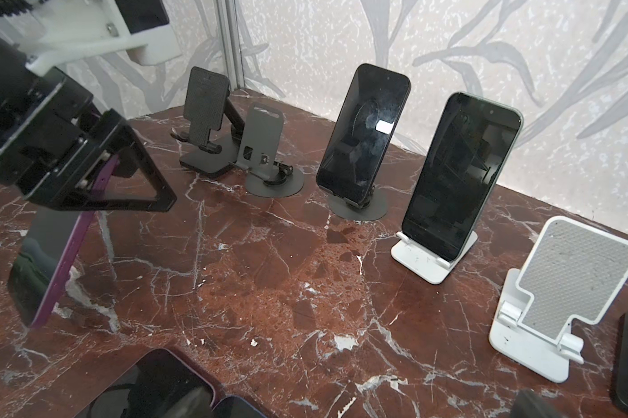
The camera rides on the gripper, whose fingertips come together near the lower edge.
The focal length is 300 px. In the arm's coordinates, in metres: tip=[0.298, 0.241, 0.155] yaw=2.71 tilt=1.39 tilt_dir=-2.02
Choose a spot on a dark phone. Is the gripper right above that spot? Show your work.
Dark phone: at (47, 262)
Where the gripper would land: below the image
Gap right in the image ≈ -0.218 m
Gap up in the image ≈ 0.112 m
Image right, in the arm's axes = (cos(yaw), sin(yaw)) = (cos(2.71), sin(2.71)) = (-0.908, 0.418)
Image up, in the arm's axes = (-sin(yaw), cos(yaw)) = (-0.418, -0.908)
Move = gap right × image right + gap up × image up = -0.218 × (-0.908, 0.418) + 0.112 × (-0.418, -0.908) = (0.151, -0.193) m
Goal = tip + move = (0.298, 0.241) + (0.151, -0.193) = (0.449, 0.048) m
Distance to move = √(0.151² + (-0.193)²) = 0.245 m
Lined up (within 0.02 m)? 0.245 ≥ 0.02, so no
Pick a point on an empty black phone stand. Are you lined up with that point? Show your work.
Empty black phone stand: at (206, 113)
Where the gripper would land: below the image
Gap right in the image ≈ -0.207 m
Gap up in the image ≈ 0.374 m
Image right, in the arm's axes = (cos(yaw), sin(yaw)) = (cos(2.71), sin(2.71)) = (-0.908, 0.418)
Image up, in the arm's axes = (-sin(yaw), cos(yaw)) = (-0.418, -0.908)
Move = gap right × image right + gap up × image up = -0.207 × (-0.908, 0.418) + 0.374 × (-0.418, -0.908) = (0.032, -0.426) m
Goal = tip + move = (0.298, 0.241) + (0.032, -0.426) = (0.330, -0.185) m
Distance to move = √(0.032² + (-0.426)²) = 0.427 m
Lined up (within 0.02 m)? 0.427 ≥ 0.02, so no
